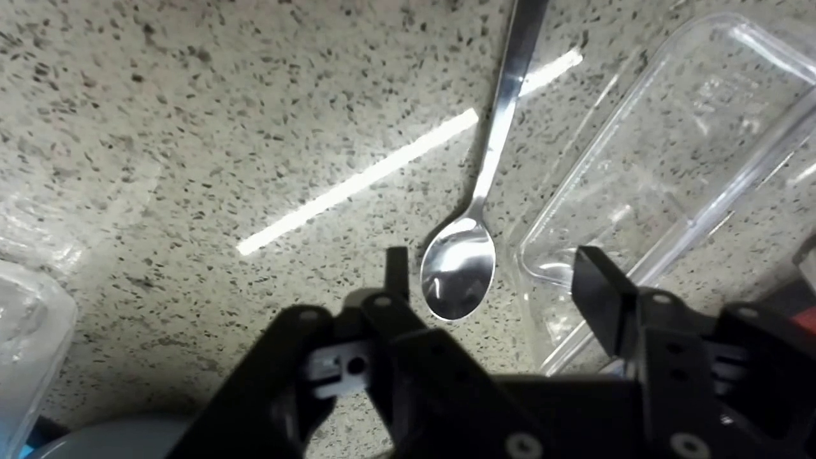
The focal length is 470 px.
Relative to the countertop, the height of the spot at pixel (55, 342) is 29mm.
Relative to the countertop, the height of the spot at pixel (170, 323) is 0mm.
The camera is 179mm above the countertop.
